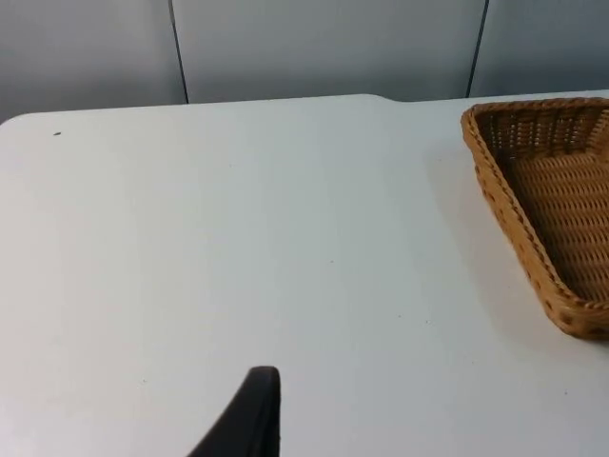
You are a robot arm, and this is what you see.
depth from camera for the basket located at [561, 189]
628mm

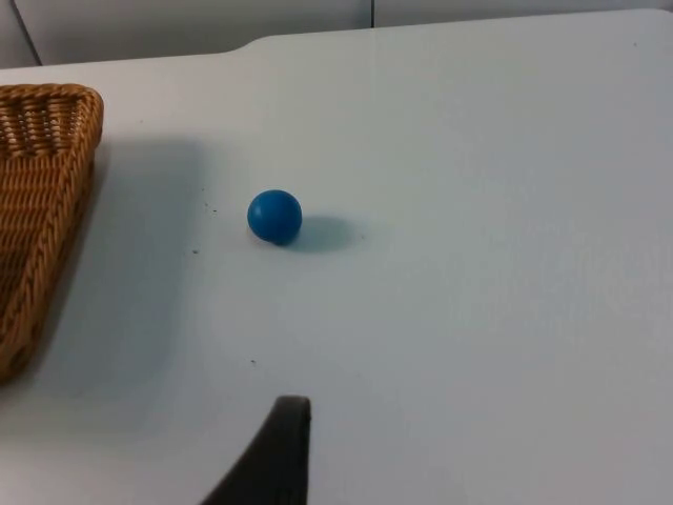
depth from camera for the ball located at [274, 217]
493mm

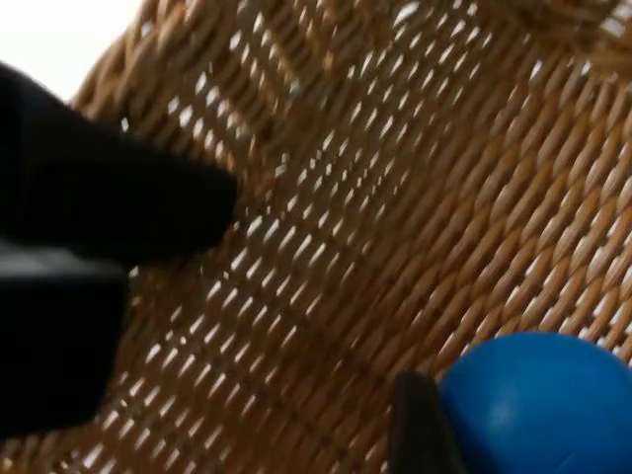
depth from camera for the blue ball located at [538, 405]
102mm

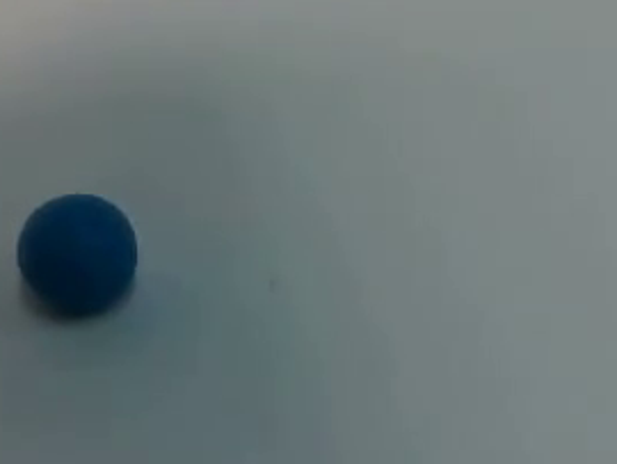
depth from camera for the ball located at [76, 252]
493mm

